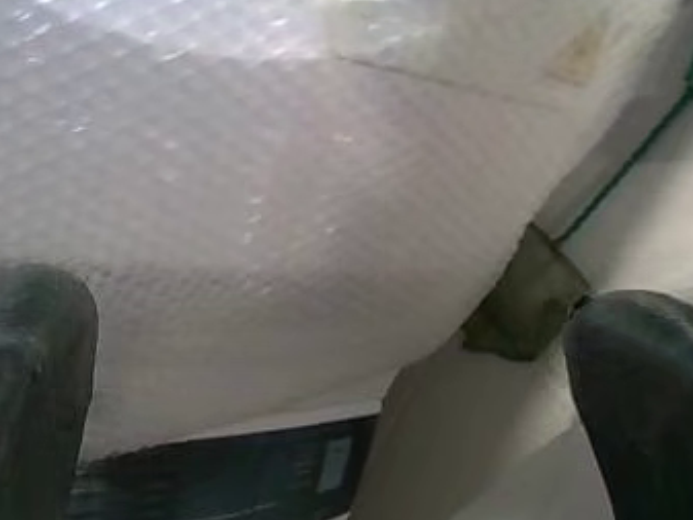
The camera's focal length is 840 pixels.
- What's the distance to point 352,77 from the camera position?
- 33.4 cm.
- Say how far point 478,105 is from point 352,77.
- 8.1 cm.
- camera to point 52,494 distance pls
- 7.7 cm.
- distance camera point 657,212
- 57.1 cm.
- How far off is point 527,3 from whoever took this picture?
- 37.5 cm.
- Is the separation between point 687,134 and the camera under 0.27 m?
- No.
